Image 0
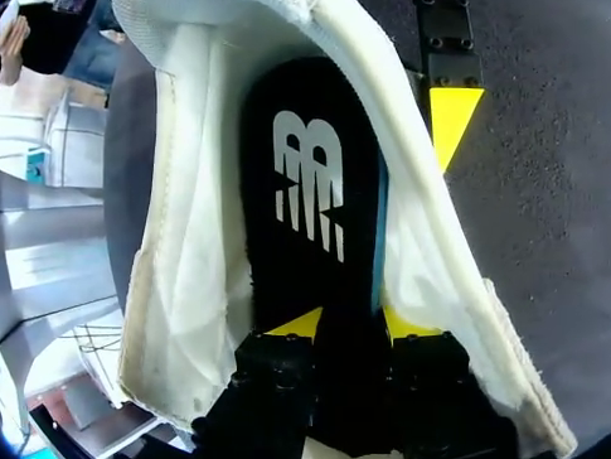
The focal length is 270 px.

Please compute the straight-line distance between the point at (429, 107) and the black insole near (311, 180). approximately 0.052 meters
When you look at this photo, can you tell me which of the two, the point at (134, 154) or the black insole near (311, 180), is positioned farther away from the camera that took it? the point at (134, 154)
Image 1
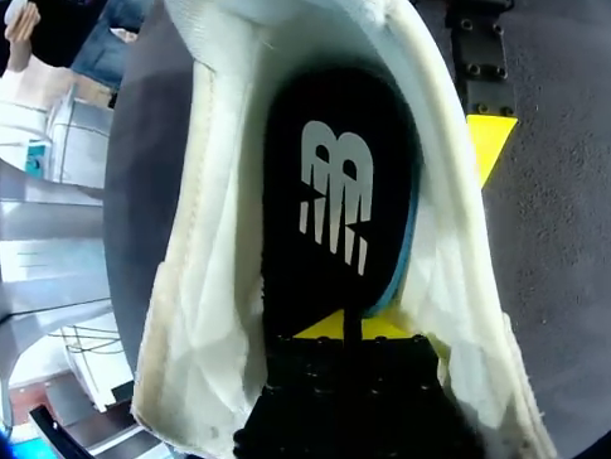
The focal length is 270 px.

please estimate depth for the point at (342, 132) approximately 0.087 meters
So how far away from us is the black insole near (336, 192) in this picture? approximately 0.094 meters
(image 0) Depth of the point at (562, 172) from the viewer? approximately 0.082 meters
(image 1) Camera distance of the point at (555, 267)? approximately 0.089 meters
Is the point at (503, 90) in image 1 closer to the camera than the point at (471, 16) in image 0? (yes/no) yes
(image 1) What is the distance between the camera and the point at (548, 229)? approximately 0.090 meters
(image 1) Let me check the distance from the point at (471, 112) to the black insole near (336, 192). approximately 0.057 meters
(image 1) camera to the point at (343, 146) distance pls approximately 0.088 meters
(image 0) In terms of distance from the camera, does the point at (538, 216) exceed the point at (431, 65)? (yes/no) yes
